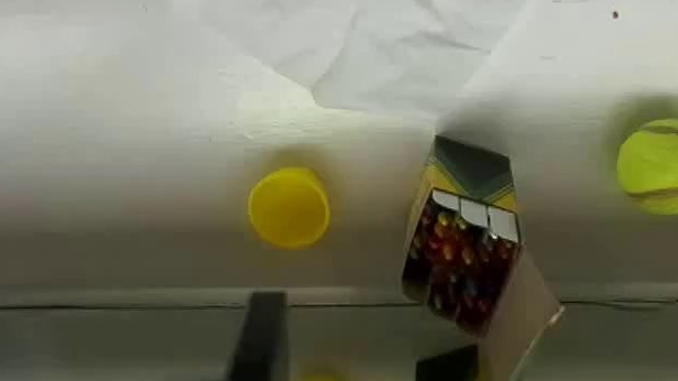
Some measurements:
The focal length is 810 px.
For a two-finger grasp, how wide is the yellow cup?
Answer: ~61 mm
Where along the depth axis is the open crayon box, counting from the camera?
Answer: ~497 mm
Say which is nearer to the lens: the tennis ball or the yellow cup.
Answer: the tennis ball
